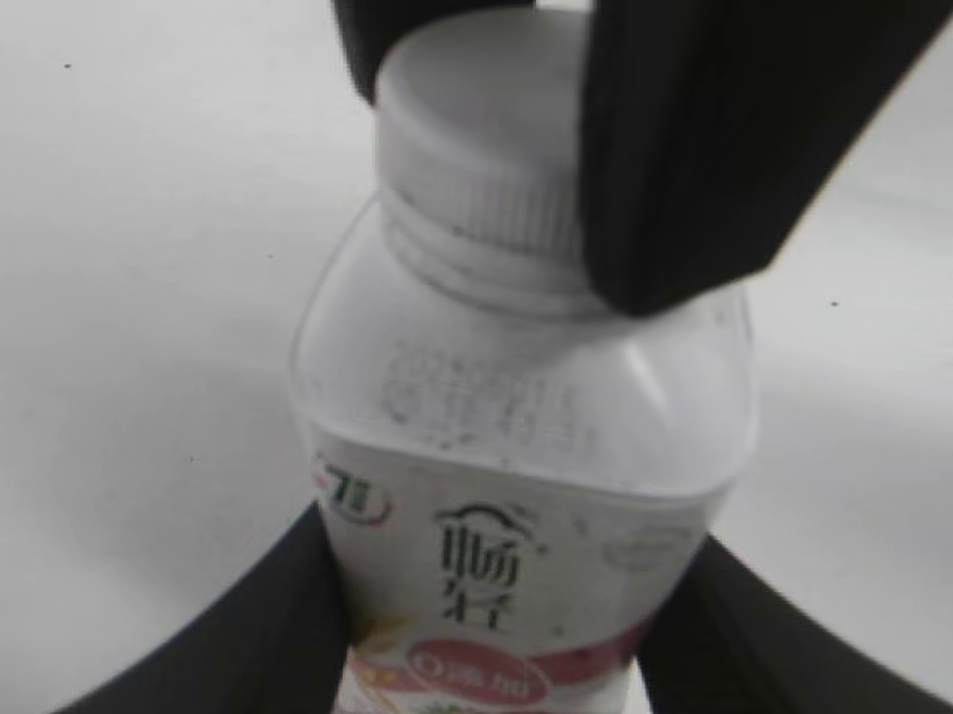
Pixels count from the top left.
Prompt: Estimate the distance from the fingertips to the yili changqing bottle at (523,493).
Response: 4.6 cm

